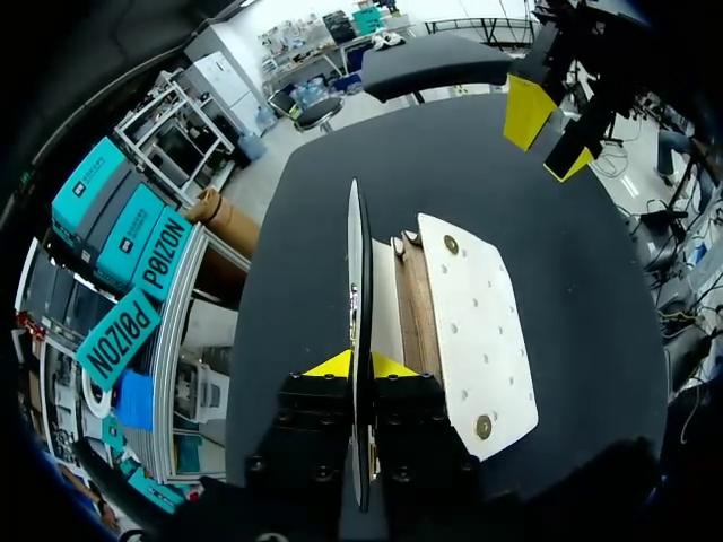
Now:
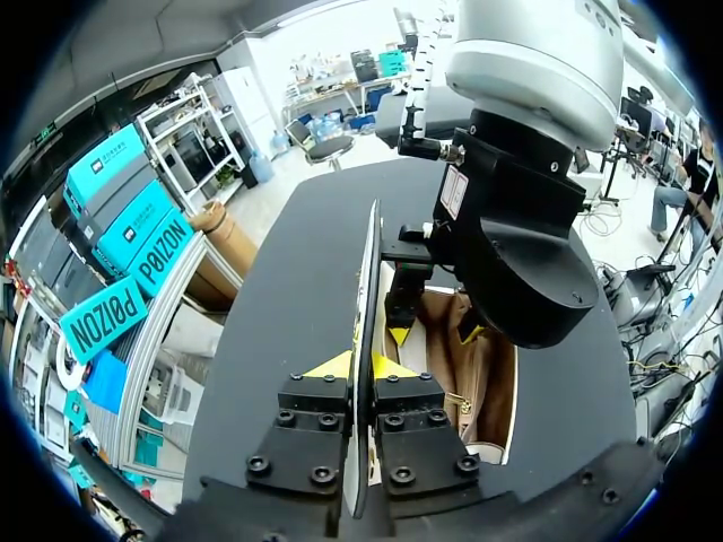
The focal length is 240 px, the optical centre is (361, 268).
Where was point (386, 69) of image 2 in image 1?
[364, 27]
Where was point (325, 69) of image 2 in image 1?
[300, 37]
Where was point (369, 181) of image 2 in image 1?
[366, 138]
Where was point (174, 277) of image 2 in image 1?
[180, 275]
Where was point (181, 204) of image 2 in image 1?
[176, 200]
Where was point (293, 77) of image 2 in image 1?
[267, 51]
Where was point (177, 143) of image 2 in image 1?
[161, 141]
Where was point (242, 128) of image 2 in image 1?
[224, 111]
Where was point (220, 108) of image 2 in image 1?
[198, 98]
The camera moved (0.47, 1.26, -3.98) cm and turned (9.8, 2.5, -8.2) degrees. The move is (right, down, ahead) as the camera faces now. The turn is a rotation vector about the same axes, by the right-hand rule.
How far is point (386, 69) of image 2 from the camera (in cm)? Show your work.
Match in image 1: (364, 27)
Lens distortion: too large to triangulate
Depth ≈ 335.1 cm
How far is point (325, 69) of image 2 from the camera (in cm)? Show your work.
Match in image 1: (300, 37)
Lens distortion: too large to triangulate
Depth ≈ 358.4 cm
